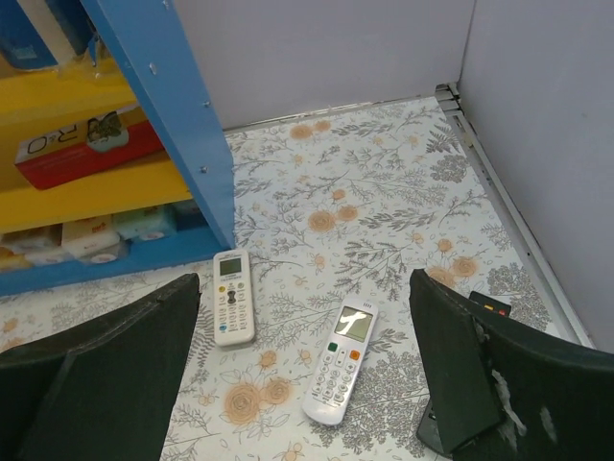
(1) Depth ordering question: the point at (x=374, y=444) in front of the point at (x=425, y=148) relative to the camera?
Solution: Yep
(2) Depth of the point at (x=140, y=79) from the viewer? Use a full sentence.
Solution: Along the camera's viewing axis, the point at (x=140, y=79) is 30.9 centimetres out.
(3) What's the 3D distance the point at (x=35, y=363) to the point at (x=365, y=222)? Use a full sentence.
Solution: The real-world distance between the point at (x=35, y=363) and the point at (x=365, y=222) is approximately 50.2 centimetres.
(4) Depth estimate for the point at (x=89, y=351), please. Tell me briefly.
Solution: The camera depth at the point at (x=89, y=351) is 7.6 centimetres.
(5) camera to the point at (x=534, y=54) distance pls
Use a full sentence.
Solution: Seen from the camera, the point at (x=534, y=54) lies at a depth of 46.4 centimetres.
